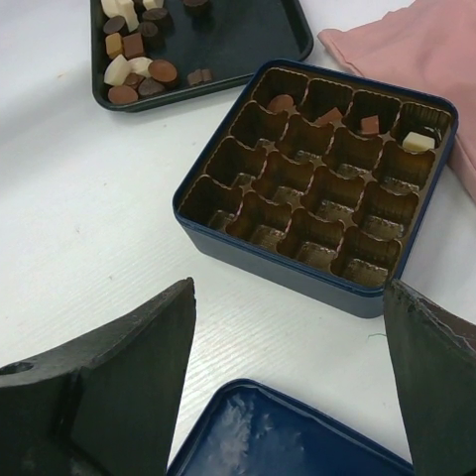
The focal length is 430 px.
- Which side of centre, right or left, is the only one the chocolate at 120,93 is absent from?
a) left
b) right
- b)
- If grasping right here misses the chocolate at 120,93, was the gripper too far to the right or left in the camera view?
a) right
b) left
- a)
